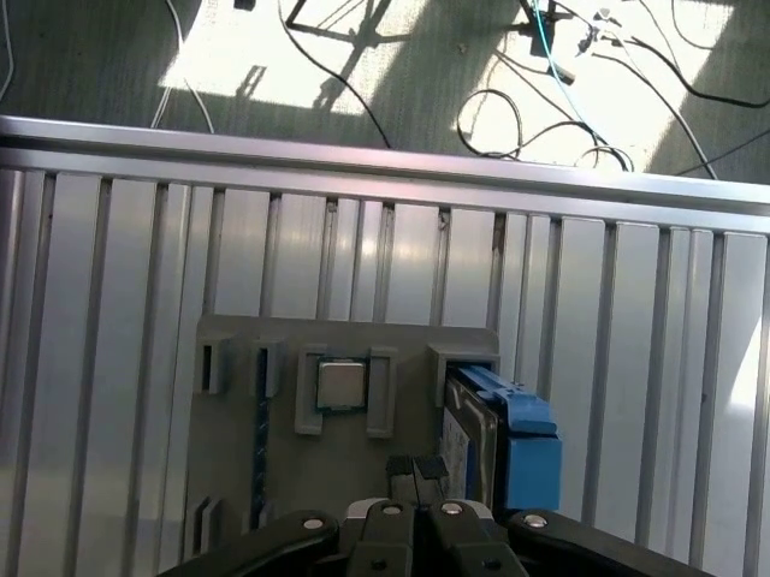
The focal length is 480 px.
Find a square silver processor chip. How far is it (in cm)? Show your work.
Position in the image: (341, 375)
Opposite edges: (341, 360), (341, 410)
Span in pixels = 410 - 360 = 50 px
Actual span ≈ 3.4 cm
Depth = focal length × actual span / span in pixels = 480 × 3.4 / 50 = 32.6 cm
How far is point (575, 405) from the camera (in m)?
0.337
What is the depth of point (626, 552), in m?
0.097
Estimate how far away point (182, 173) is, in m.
0.335
